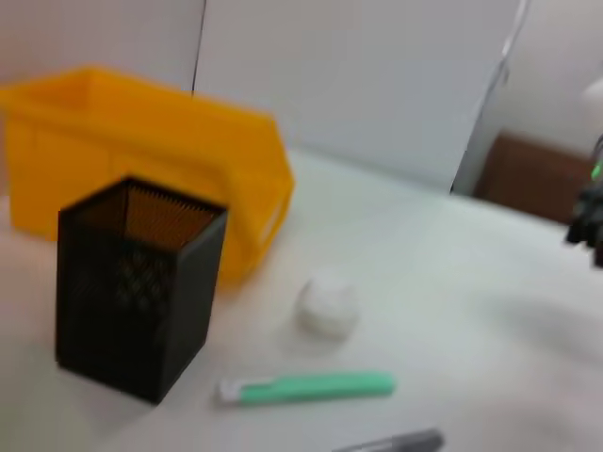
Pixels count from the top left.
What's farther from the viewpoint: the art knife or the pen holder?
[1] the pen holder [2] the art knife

2

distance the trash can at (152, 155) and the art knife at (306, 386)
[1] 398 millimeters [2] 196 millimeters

2

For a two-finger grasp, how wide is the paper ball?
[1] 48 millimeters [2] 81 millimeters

1

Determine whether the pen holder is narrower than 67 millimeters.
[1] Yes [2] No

2

